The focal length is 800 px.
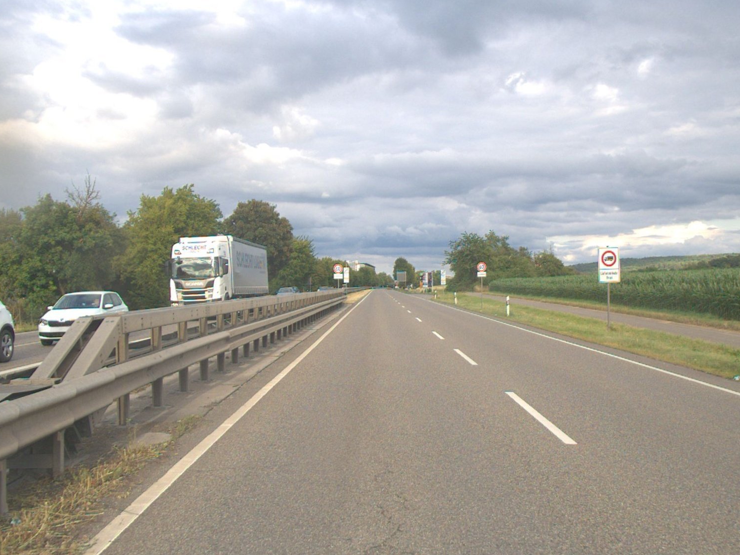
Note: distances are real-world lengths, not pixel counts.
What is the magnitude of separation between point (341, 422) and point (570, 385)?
484cm

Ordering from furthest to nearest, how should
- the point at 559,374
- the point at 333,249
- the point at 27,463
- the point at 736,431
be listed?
the point at 333,249, the point at 559,374, the point at 736,431, the point at 27,463

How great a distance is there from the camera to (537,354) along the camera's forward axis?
58.1 feet

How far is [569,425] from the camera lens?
8780 mm

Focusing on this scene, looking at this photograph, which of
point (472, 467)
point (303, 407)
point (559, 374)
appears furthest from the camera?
point (559, 374)

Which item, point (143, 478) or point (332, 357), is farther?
point (332, 357)

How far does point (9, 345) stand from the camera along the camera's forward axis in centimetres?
1788

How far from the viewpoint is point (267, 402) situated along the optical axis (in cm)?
1027

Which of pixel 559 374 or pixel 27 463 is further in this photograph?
pixel 559 374

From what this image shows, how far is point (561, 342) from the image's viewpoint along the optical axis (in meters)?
21.9

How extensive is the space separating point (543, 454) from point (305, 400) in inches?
163

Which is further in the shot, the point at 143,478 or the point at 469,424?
the point at 469,424

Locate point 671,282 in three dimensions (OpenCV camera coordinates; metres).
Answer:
(15.30, 0.25, 40.04)

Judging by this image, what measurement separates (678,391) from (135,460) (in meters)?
8.09

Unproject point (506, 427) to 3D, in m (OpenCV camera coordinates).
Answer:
(1.46, 1.53, 8.53)

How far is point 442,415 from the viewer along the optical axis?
9.35 metres

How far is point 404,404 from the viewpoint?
33.4ft

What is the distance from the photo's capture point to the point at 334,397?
10833 millimetres

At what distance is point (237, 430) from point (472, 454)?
257 cm

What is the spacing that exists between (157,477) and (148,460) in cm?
41

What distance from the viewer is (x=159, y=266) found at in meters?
65.7

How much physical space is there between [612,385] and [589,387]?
0.62 m

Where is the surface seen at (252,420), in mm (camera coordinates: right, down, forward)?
(-1284, 1496, 8894)
